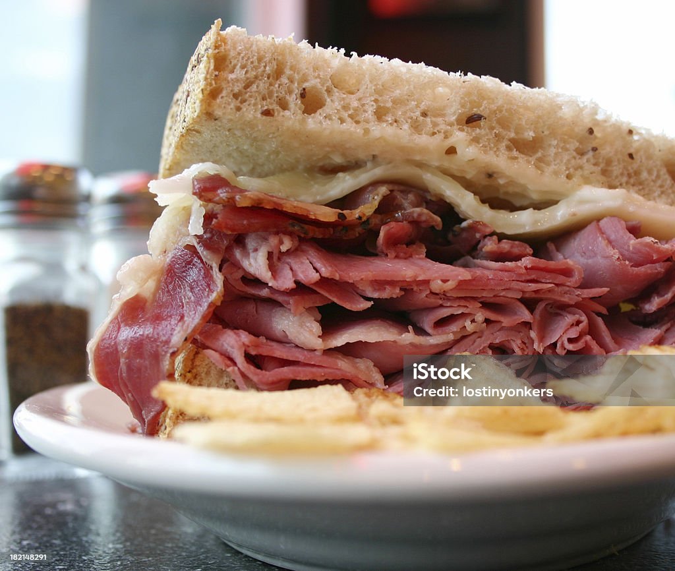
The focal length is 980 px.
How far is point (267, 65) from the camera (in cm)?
28.2
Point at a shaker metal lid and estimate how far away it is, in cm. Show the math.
Position in the image: (122, 201)
Endpoints: (89, 211), (151, 193)
Size in pixels = sqrt((151 - 89)**2 + (211 - 193)**2) = 65 px
Actual size ~ 2.8 cm
Depth = focal length * actual size / size in pixels = 980 * 2.8 / 65 = 42.2 cm
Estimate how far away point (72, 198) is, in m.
0.404
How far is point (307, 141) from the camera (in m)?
0.288
